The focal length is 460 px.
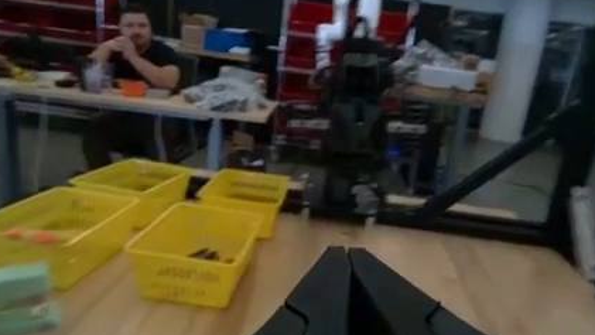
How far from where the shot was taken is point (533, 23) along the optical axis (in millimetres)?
4472

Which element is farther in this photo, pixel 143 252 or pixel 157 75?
pixel 157 75

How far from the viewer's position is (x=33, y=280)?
383 mm

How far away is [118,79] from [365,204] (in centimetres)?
202.6

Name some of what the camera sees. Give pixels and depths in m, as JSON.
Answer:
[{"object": "person", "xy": [136, 53], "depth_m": 2.520}]

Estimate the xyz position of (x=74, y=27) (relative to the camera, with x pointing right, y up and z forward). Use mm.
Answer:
(-1924, 1202, 4071)

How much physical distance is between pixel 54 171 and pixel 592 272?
127.30 inches

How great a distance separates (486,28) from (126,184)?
14.910 ft

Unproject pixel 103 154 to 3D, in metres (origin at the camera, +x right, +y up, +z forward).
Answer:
(-1.132, 0.071, 2.721)

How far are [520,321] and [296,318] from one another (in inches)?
20.35

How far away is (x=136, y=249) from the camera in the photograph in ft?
1.45

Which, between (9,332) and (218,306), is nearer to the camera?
(9,332)

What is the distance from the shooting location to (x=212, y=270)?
434 mm

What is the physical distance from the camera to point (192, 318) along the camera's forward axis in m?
0.44

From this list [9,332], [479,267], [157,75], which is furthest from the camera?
[157,75]

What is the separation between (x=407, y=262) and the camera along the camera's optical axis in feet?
2.04

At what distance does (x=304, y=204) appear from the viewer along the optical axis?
29.59 inches

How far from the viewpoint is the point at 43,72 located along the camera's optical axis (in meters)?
2.47
